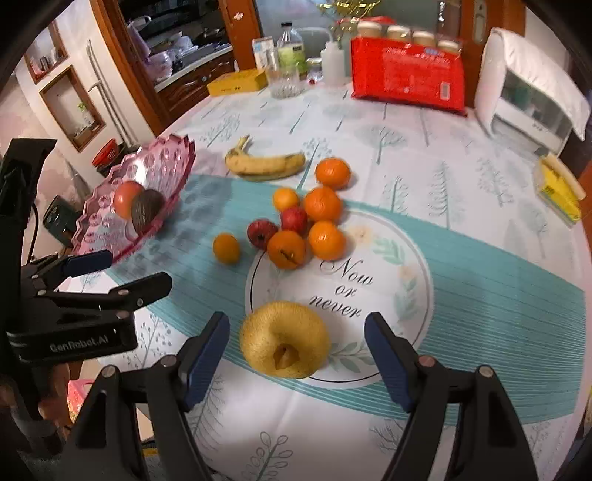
<question>Using depth, how far is point [211, 327] from point [196, 254]? No need to be exact.</question>
<answer>around 203 millimeters</answer>
<question>From the camera's point of view, is point [252, 345] more than 300 millimeters away? Yes or no?</question>
<answer>no</answer>
<question>how far is it point [310, 365] to point [462, 135]
No need to be exact.</question>
<answer>around 513 millimeters</answer>
<question>Guess how far point [462, 135] is from the lens. No need to be exact.</question>
<answer>around 336 millimeters</answer>
<question>Is point [246, 312] out past 400 millimeters from the camera? Yes or no?</question>
<answer>no</answer>
<question>From this vantage point, how far off is point [310, 365]? No need to be exact.</question>
<answer>around 159 millimeters</answer>
